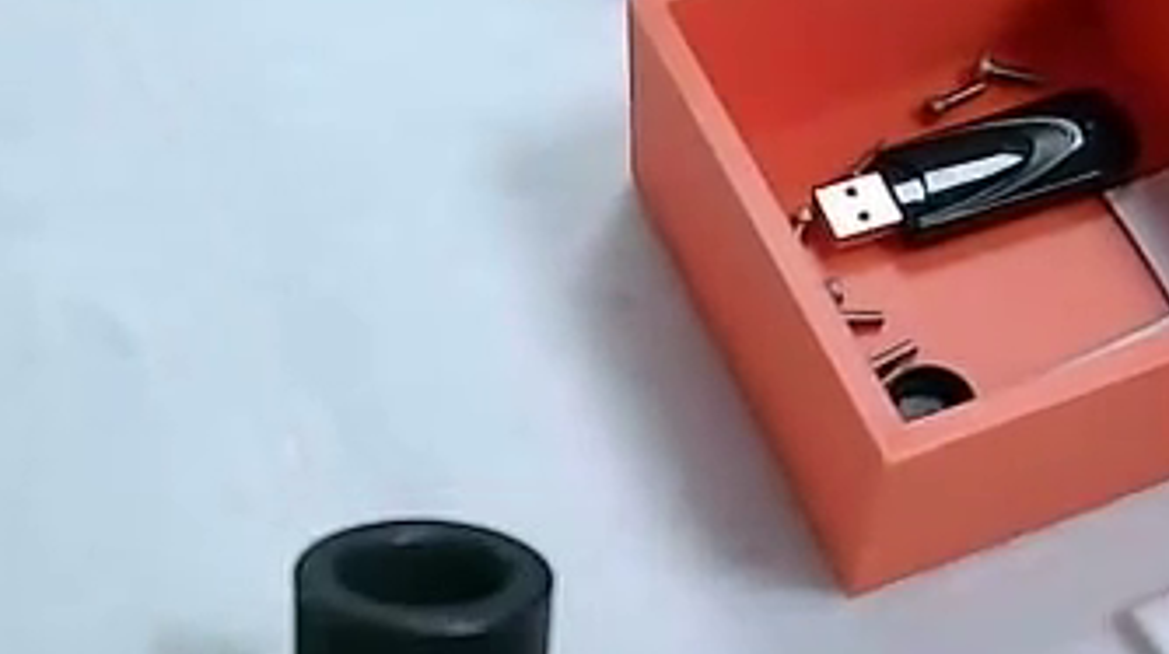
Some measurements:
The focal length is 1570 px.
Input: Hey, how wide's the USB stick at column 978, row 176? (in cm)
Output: 1.9 centimetres.
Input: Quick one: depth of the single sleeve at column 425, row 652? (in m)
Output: 0.121 metres.
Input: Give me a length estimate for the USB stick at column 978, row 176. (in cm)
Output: 6.0 centimetres.
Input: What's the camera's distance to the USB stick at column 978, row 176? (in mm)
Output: 291 millimetres.
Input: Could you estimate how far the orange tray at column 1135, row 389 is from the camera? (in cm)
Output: 23.5 centimetres.
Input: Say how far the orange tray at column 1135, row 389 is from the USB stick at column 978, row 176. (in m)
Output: 0.071 metres.
